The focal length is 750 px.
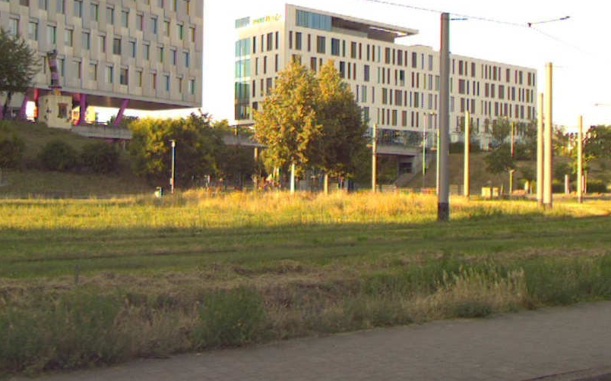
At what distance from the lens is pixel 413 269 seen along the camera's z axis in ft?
34.4

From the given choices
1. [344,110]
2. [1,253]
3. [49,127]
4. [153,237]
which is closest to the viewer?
[1,253]

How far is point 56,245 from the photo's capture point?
11853 mm

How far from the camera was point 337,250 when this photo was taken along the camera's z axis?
493 inches

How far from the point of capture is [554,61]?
3380cm

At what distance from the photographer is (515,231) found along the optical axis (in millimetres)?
17716

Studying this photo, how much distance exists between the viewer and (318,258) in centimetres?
1150

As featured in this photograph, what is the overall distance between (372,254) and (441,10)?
14.9 meters

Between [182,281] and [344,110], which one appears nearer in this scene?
[182,281]

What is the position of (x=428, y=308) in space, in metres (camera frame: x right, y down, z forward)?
(1.21, 1.15, 7.93)

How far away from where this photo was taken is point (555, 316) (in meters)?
8.02

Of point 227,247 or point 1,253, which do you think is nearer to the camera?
point 1,253

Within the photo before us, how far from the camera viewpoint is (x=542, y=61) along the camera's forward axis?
33947mm

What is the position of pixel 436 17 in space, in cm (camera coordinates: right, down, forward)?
(409, -534, 2465)

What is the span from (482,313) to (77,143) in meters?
61.9

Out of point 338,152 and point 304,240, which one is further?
point 338,152

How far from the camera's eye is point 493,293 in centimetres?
869

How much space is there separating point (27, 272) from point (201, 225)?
9.92 meters

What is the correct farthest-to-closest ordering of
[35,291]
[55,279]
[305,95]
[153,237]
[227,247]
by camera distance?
[305,95], [153,237], [227,247], [55,279], [35,291]

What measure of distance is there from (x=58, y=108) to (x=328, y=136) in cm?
2806

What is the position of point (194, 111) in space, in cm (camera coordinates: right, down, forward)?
(-1192, -801, 7852)

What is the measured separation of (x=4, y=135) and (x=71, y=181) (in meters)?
6.43

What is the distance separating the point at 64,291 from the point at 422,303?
12.4 ft
